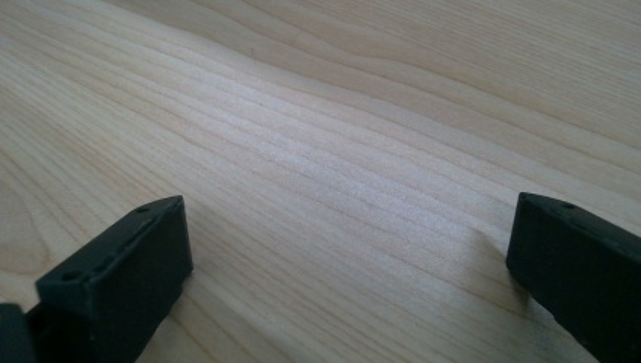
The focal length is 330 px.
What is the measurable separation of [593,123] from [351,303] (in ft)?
0.37

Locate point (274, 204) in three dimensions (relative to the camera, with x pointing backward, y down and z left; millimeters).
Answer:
(-106, 8, 15)

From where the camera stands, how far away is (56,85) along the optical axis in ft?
0.42

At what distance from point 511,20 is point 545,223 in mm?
118

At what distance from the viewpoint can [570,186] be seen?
4.33 inches

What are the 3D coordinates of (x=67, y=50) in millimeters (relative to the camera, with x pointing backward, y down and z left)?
(-138, -55, 107)

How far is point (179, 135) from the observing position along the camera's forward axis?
118mm

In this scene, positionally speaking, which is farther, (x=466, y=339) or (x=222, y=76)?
(x=222, y=76)

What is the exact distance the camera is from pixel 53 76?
0.13 metres

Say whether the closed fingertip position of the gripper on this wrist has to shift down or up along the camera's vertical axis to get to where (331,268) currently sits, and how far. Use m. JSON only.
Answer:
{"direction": "down", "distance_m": 0.019}

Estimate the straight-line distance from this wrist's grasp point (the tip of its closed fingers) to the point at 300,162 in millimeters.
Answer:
20

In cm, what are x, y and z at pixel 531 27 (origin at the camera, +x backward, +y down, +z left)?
(-14.6, -6.9, -9.5)

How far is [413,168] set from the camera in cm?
11.2

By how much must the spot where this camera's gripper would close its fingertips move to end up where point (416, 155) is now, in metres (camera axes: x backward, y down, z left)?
(-0.003, -0.016, -0.025)

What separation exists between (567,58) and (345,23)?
3.75 inches

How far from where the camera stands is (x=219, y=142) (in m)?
0.12

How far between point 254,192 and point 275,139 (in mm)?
22

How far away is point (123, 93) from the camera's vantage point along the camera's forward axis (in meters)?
0.13

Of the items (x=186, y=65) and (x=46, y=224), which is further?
(x=186, y=65)

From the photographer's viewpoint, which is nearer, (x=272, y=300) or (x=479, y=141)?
(x=272, y=300)

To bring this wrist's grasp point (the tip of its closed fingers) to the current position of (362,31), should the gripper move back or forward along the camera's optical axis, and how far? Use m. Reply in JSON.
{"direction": "forward", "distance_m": 0.031}

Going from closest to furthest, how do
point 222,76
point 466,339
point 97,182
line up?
point 466,339, point 97,182, point 222,76

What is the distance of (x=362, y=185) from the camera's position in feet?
0.36

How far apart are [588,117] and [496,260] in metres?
0.07

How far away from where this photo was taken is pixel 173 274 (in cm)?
7.5

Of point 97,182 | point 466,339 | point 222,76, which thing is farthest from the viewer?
point 222,76

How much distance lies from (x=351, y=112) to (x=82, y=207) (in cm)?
9.7
